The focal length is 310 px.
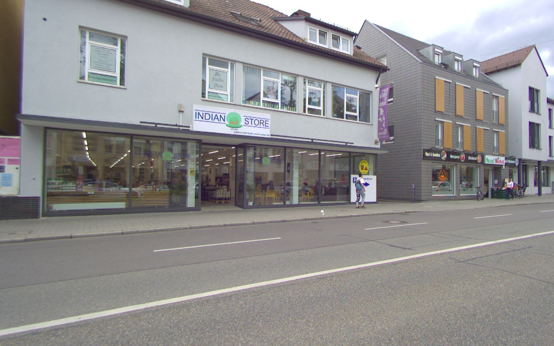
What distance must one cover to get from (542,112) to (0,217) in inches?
1920

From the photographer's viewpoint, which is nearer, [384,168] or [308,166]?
[308,166]

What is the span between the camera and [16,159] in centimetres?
1030

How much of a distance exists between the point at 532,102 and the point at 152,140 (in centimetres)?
3451

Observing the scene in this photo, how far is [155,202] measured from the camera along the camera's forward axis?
43.8ft

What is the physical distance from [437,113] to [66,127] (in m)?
21.7

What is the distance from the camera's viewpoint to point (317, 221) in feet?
34.7

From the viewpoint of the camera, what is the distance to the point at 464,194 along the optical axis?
2334 centimetres

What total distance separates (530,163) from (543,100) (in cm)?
803

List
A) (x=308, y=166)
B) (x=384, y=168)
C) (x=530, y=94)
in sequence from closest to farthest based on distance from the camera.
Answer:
(x=308, y=166) < (x=384, y=168) < (x=530, y=94)

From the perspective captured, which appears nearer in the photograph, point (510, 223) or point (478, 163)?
point (510, 223)

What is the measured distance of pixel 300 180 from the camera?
831 inches

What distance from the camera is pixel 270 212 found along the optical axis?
41.3ft

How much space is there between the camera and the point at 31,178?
34.3 ft

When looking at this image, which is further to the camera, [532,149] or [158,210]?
[532,149]

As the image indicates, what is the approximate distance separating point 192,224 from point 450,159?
65.5ft

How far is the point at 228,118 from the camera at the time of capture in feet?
42.6

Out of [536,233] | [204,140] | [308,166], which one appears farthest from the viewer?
[308,166]

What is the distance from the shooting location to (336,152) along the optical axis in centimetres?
2149

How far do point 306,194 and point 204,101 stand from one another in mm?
7854

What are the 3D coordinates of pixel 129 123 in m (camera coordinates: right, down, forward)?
(-5.18, -1.70, 11.02)

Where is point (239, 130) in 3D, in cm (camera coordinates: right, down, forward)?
(-160, -173, 1326)

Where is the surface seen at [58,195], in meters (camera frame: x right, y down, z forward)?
(-8.02, 0.79, 11.48)
